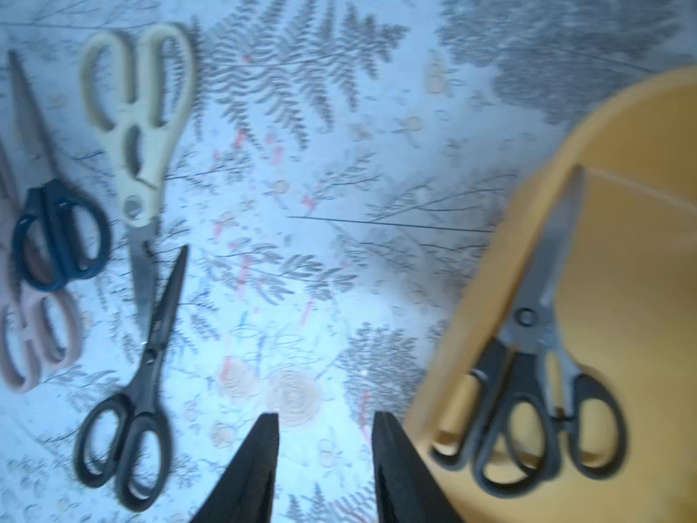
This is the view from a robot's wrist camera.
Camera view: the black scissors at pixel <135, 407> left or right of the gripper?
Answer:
Left
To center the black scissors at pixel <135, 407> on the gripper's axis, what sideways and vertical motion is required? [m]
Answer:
Left 0.132 meters, down 0.088 meters
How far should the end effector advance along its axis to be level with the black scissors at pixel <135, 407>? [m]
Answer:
Roughly 0.076 meters
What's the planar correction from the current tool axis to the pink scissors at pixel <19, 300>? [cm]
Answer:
Left 22.8 centimeters, down 3.3 centimeters
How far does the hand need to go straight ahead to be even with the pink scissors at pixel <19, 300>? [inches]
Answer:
Roughly 4.6 inches
